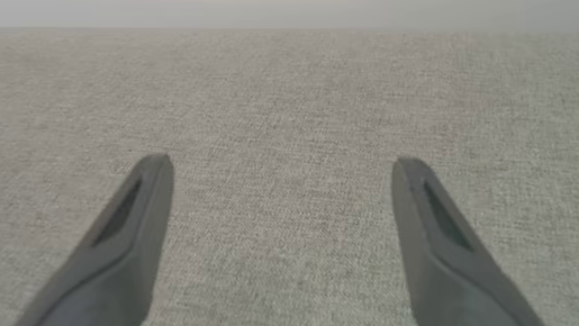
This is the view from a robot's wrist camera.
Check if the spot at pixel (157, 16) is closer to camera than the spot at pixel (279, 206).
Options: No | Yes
No
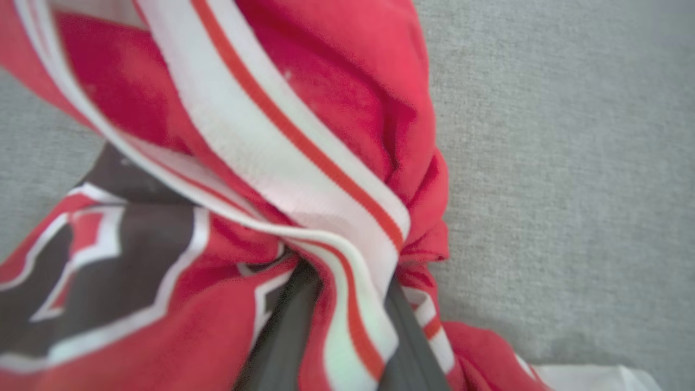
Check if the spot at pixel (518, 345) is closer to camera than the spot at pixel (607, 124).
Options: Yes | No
Yes
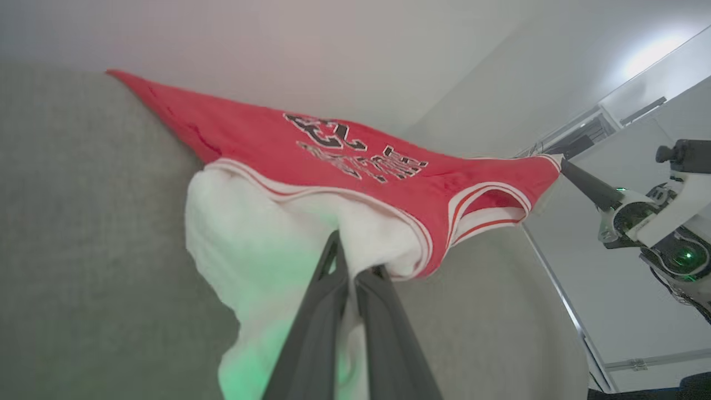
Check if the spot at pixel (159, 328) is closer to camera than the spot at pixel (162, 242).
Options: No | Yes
Yes
